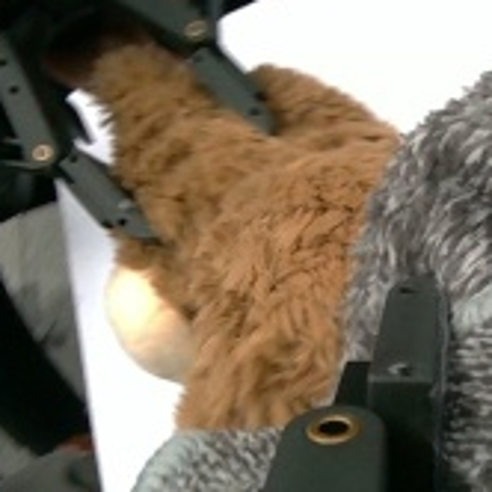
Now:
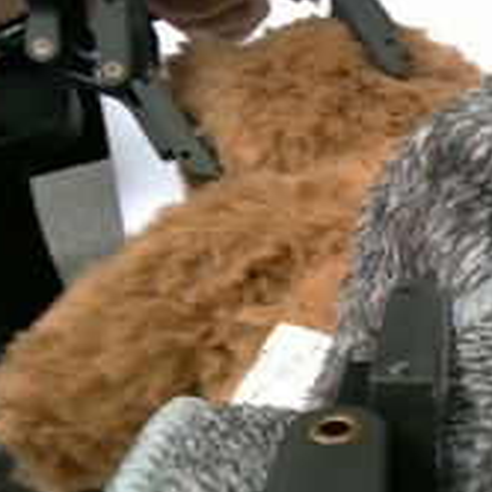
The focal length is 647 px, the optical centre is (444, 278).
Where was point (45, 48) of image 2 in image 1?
moved
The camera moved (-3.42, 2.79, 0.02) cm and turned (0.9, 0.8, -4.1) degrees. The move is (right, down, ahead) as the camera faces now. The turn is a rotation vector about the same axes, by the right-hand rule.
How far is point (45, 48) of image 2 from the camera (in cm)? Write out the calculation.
Same point in image 1: it moved, so can't triangulate
Estimated depth ≈ 20.3 cm
